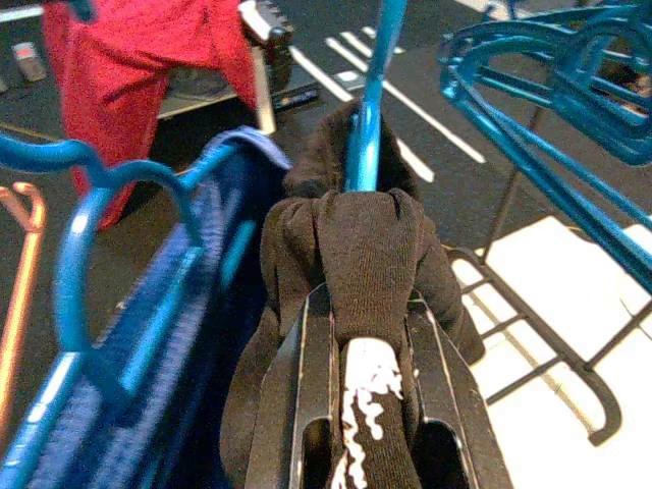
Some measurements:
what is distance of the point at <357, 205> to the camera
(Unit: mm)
Approximately 107 millimetres.
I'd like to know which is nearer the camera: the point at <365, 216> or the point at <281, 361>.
The point at <281, 361> sits closer.
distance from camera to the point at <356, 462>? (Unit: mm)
Close to 66 millimetres.
